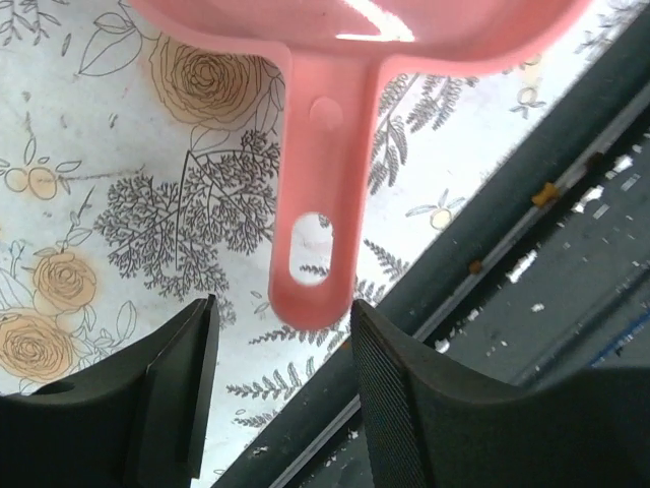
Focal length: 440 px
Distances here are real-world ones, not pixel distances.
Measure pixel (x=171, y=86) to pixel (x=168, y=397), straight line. ~11.1 centimeters
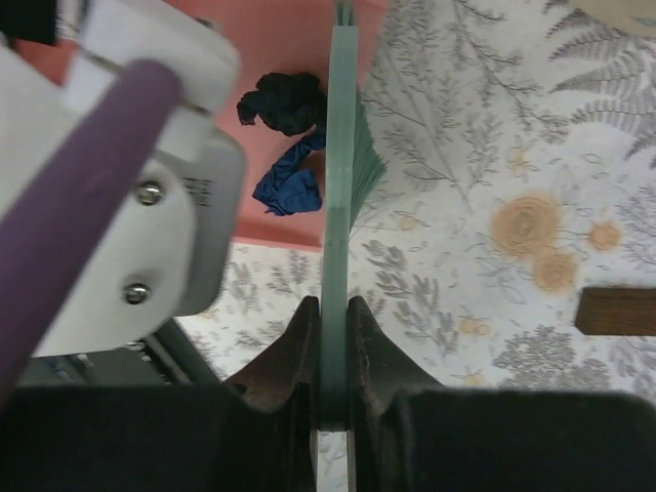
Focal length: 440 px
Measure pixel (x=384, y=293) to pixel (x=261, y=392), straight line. ~23.3 centimeters
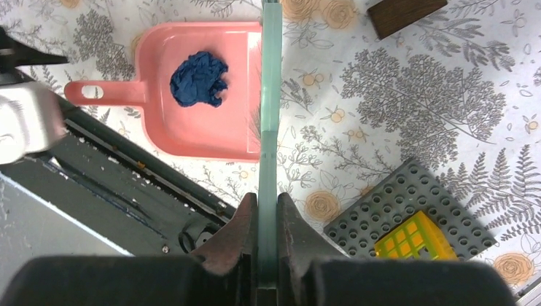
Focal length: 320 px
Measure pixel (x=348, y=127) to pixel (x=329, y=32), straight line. ~9.6 centimeters
